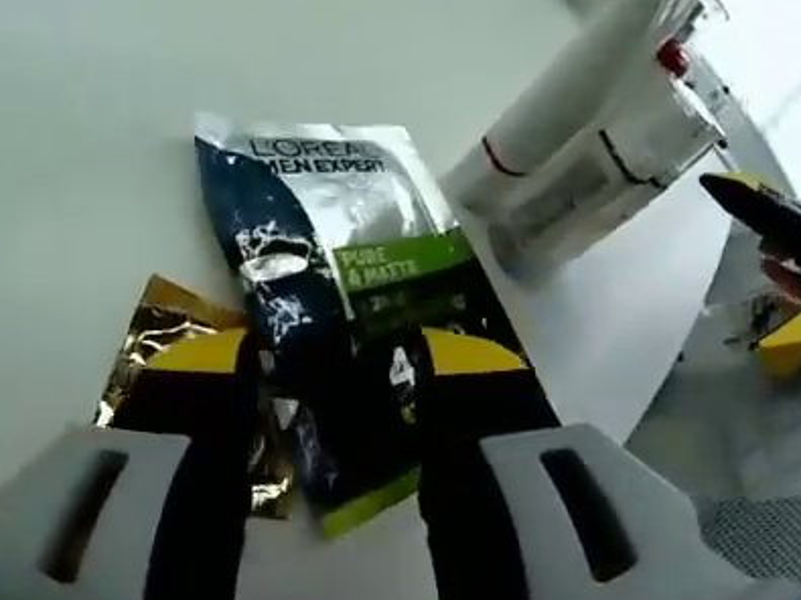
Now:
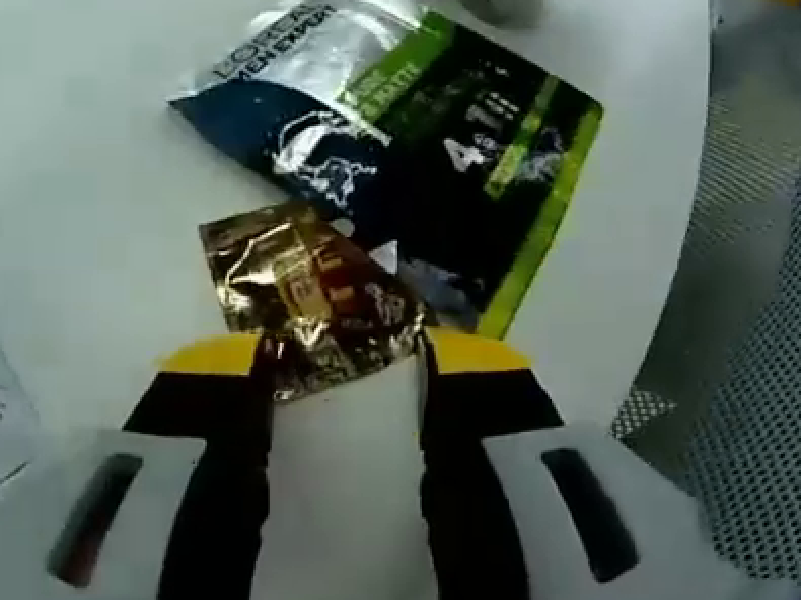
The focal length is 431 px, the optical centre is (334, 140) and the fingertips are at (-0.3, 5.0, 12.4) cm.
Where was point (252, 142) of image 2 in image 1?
[237, 229]
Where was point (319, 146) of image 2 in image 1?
[289, 277]
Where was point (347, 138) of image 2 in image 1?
[318, 288]
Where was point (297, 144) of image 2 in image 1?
[273, 261]
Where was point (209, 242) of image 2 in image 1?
[150, 293]
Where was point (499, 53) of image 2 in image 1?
[489, 298]
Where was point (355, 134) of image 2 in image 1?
[327, 289]
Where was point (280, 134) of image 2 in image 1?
[265, 240]
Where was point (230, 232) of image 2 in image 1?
[174, 300]
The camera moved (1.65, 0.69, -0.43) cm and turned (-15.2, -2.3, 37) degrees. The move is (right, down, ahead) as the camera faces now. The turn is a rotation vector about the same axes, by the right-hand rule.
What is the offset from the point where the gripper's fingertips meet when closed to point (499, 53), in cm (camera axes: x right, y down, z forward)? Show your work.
Match in image 1: (489, 298)
Lens distortion: too large to triangulate
Depth ≈ 18.6 cm
Right of the camera ≈ 7.6 cm
Down from the camera ≈ -4.0 cm
Offset = (right, down, depth) − fingertips = (7.6, -4.0, 18.6) − (-0.3, 5.0, 12.4) = (7.9, -9.0, 6.2) cm
Is that point where the fingertips would close? no
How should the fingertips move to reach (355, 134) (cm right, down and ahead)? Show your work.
Match in image 1: (327, 289)
Lens distortion: too large to triangulate
Depth ≈ 16.1 cm
Right of the camera = (x − centre x) × depth ÷ focal length = (355 − 334) × 16.1 ÷ 431 = 0.8 cm
Down from the camera = (y − centre y) × depth ÷ focal length = (134 − 140) × 16.1 ÷ 431 = -0.2 cm
Offset = (right, down, depth) − fingertips = (0.8, -0.2, 16.1) − (-0.3, 5.0, 12.4) = (1.1, -5.2, 3.7) cm
Is that point where the fingertips would close? no
